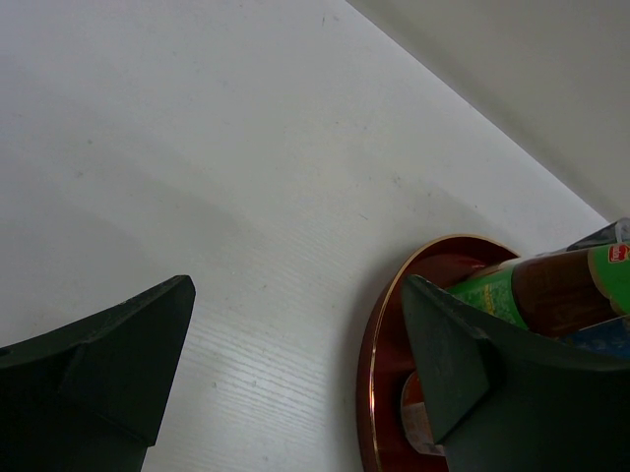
The surface at (263,130) and the surface at (417,191): which of them is farther from the lens?
=> surface at (417,191)
The surface at (514,442) and the surface at (76,131): which of them is farther from the lens?
=> surface at (76,131)
The surface at (527,33) and the surface at (412,249): which of them is farther from the lens?
=> surface at (527,33)
Let me know the depth of the surface at (323,122). (Unit: mm) Just the number.
=> 346
What is the direct line distance between the surface at (412,249) and the surface at (527,33), in mm? Just the number.
=> 318
Please compute the straight-line distance between the surface at (263,130) and the surface at (76,131). (Unit: mm) Just the number.
=> 131
